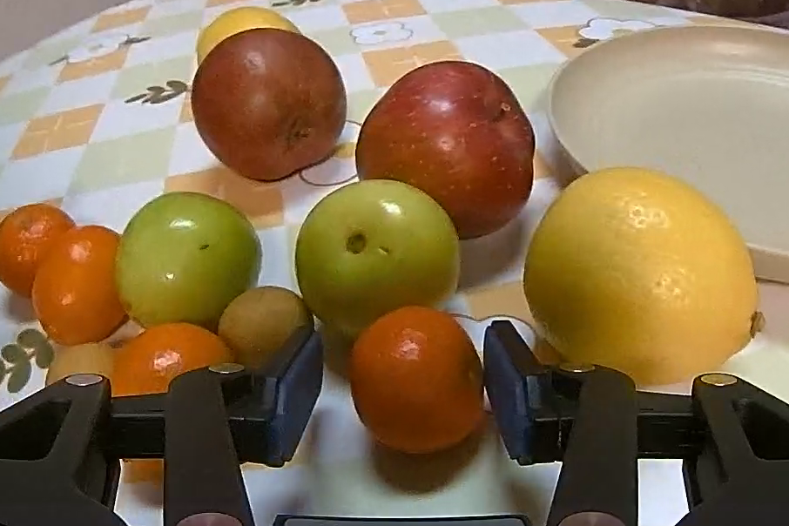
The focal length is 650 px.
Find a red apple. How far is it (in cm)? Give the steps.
Position in the image: (454, 133)
Edge pixels: (382, 98), (530, 187)
Size in the image = √((530 − 382)² + (187 − 98)²) = 173 px
True size ≈ 5.8 cm
Distance = focal length × true size / size in the image = 650 × 5.8 / 173 = 21.8 cm
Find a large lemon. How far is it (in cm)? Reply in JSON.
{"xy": [637, 271], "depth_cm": 14.3}
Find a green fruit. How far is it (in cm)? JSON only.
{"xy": [187, 252], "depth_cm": 18.3}
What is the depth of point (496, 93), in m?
0.215
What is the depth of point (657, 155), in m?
0.257
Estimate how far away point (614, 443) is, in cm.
7.4
